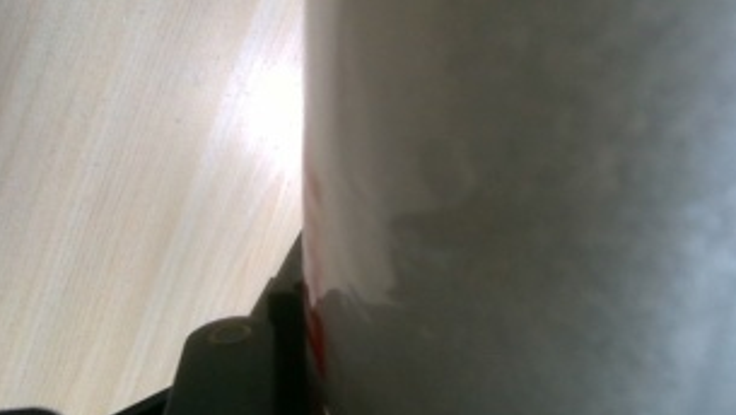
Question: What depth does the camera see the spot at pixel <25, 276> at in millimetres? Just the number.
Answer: 182

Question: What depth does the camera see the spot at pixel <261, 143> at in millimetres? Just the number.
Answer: 271

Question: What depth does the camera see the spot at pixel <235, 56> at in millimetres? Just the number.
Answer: 233

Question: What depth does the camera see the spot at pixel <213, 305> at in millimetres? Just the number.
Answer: 281

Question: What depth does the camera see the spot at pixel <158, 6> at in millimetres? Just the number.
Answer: 190

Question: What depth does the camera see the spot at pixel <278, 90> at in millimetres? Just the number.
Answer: 268

